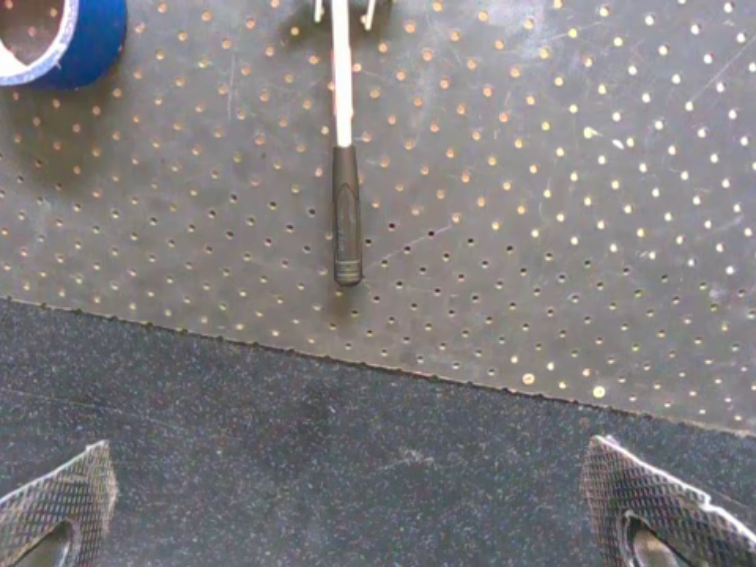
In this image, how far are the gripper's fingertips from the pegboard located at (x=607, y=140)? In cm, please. 27.1 cm
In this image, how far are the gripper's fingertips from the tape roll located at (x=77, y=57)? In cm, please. 26.8 cm
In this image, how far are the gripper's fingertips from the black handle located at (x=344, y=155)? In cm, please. 23.2 cm
